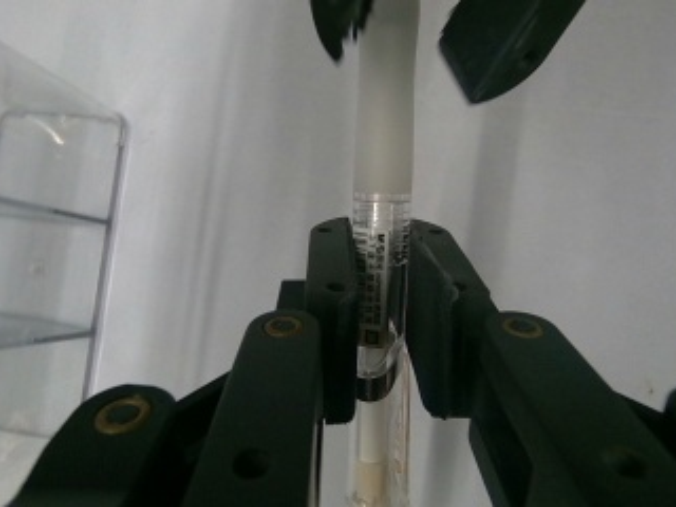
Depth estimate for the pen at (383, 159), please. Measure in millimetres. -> 81 mm
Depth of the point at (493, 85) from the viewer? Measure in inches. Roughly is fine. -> 3 in
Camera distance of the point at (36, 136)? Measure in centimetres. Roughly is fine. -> 18 cm
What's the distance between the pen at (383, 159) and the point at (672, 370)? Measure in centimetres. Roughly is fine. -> 13 cm
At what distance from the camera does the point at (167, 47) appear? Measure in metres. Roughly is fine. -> 0.18 m
